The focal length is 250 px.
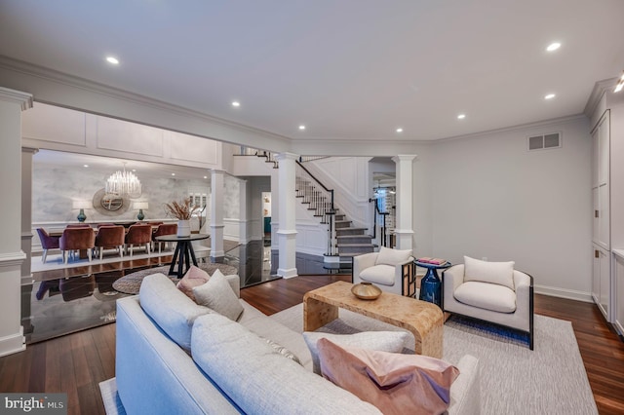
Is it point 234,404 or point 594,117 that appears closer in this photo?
point 234,404

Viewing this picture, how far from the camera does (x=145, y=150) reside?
5801mm

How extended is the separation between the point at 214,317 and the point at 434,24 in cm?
248

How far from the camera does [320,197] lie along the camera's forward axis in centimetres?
771

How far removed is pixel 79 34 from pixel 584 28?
13.1 ft

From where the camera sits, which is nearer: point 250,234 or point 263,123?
point 263,123

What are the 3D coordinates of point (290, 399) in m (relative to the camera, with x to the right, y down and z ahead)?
(-0.06, 0.56, 0.73)

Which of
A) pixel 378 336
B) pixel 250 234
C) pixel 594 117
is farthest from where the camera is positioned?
pixel 250 234

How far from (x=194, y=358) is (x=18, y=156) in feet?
9.45

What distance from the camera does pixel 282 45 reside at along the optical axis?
2.15 metres

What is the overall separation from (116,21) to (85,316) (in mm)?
3333

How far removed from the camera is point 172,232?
761 cm

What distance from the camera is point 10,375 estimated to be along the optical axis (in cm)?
205

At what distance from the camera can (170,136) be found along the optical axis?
6.19 m

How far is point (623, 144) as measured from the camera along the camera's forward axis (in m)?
2.74

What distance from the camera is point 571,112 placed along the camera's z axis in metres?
3.64

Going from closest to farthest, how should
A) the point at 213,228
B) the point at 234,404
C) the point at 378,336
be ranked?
the point at 234,404 → the point at 378,336 → the point at 213,228

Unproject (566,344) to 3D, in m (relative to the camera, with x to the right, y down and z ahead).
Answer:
(2.55, 1.37, 2.52)

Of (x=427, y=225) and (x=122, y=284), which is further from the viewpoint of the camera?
(x=427, y=225)

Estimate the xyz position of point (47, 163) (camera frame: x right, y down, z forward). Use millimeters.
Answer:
(-7991, -1339, 7594)

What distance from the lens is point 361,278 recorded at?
12.1 ft

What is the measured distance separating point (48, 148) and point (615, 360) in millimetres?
8153

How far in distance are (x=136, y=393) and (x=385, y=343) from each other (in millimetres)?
1383
